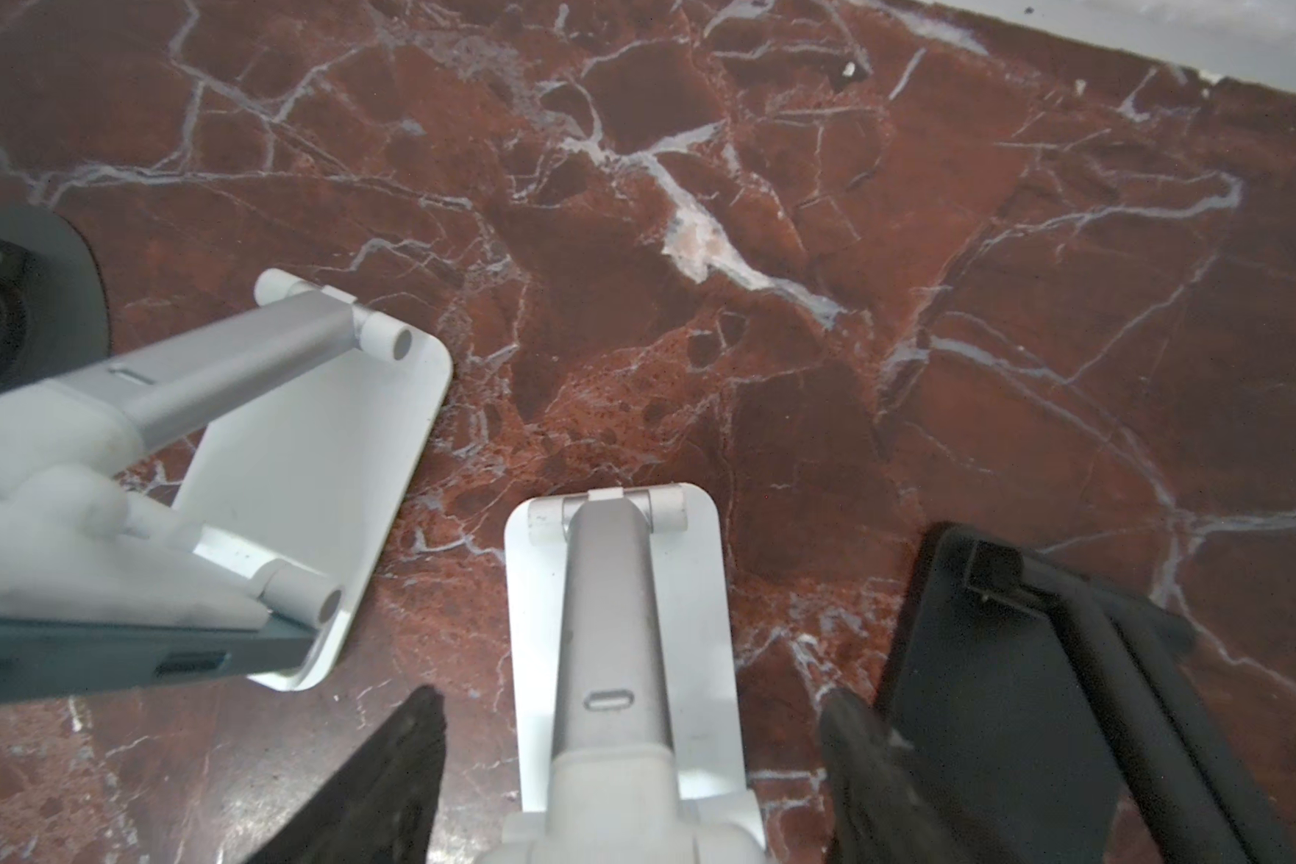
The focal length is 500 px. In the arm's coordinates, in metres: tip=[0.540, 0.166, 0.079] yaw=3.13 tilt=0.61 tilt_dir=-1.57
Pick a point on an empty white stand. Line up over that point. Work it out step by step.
Empty white stand: at (627, 592)
Spot straight below the gripper: (631, 710)
Offset right in the picture ≈ -0.001 m
Offset up in the picture ≈ 0.019 m
Picture right, in the arm's axes = (cos(yaw), sin(yaw)) = (cos(3.13), sin(3.13)) = (-1.000, 0.012)
Picture up, in the arm's axes = (-sin(yaw), cos(yaw)) = (-0.012, -1.000)
Move = offset right × picture right + offset up × picture up = -0.001 × (-1.000, 0.012) + 0.019 × (-0.012, -1.000) = (0.001, -0.019) m
New position = tip + move = (0.540, 0.166) + (0.001, -0.019) = (0.541, 0.147) m
Distance to move = √(0.001² + (-0.019)²) = 0.019 m
Already lined up (within 0.02 m)? 0.019 < 0.02, so yes
